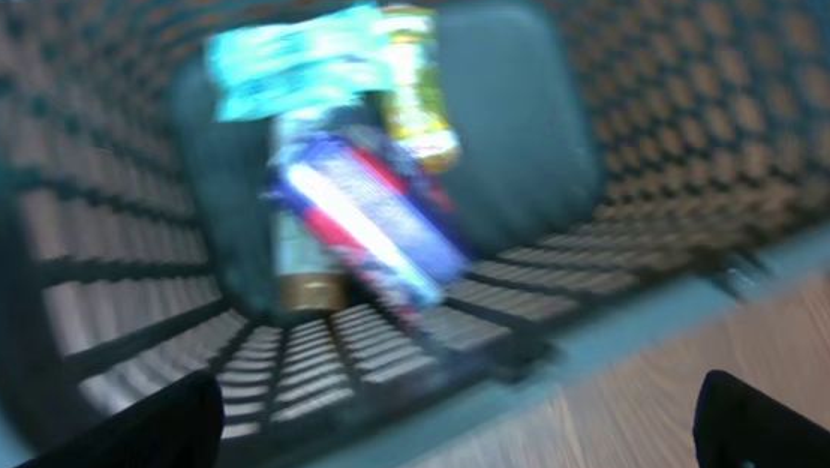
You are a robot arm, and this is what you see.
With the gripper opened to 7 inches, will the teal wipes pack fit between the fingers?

yes

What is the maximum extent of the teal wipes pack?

5.2 inches

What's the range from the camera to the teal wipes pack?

15.0 inches

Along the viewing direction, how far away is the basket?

14.9 inches

